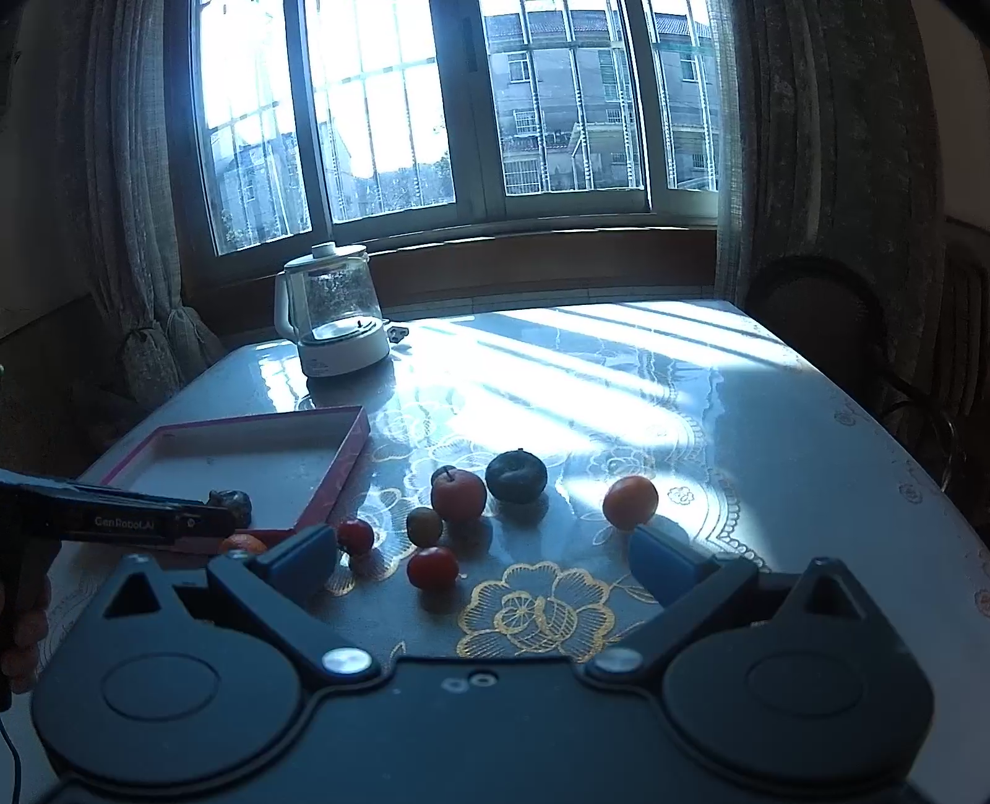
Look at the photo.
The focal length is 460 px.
### Of the tomato at column 356, row 537 and the dark fruit at column 513, row 475, how many sit further right in the photo than the dark fruit at column 513, row 475: one or none?
None

### Which way must the camera pan, left or right, for the shallow pink-edged tray at column 294, row 462 to arrive at the middle of the frame?
Left

### Coming at the tomato at column 356, row 537 from the same side as the dark fruit at column 513, row 475: is that the right or left in the camera image?
Right

### Before grasping, the arm should get the shallow pink-edged tray at column 294, row 462 into the image centre. Should the camera yaw right or left?
Left

